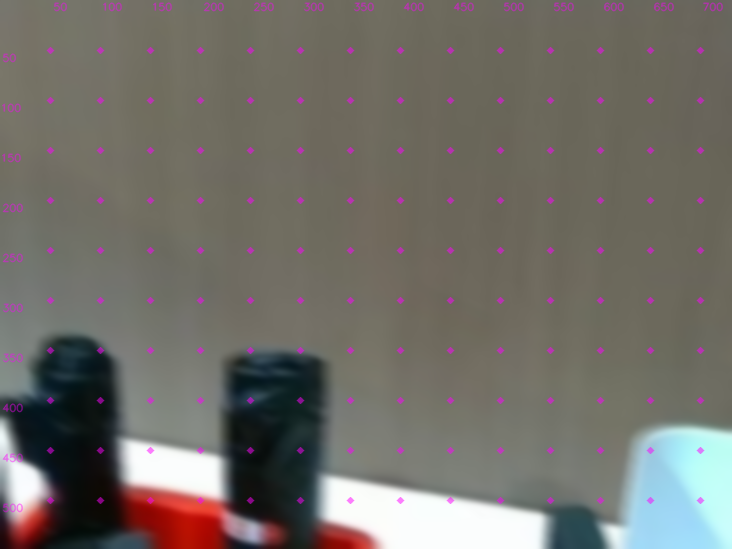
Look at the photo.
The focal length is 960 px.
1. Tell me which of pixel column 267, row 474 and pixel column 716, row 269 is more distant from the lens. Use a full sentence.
Depth comparison of pixel column 267, row 474 and pixel column 716, row 269: the farther is pixel column 716, row 269.
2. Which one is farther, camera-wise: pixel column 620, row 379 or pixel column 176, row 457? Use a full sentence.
Of pixel column 620, row 379 and pixel column 176, row 457, the one sitting further away is pixel column 176, row 457.
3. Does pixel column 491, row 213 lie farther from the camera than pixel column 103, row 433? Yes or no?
yes
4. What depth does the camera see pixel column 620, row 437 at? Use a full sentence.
Seen from the camera, pixel column 620, row 437 lies at a depth of 59.9 cm.
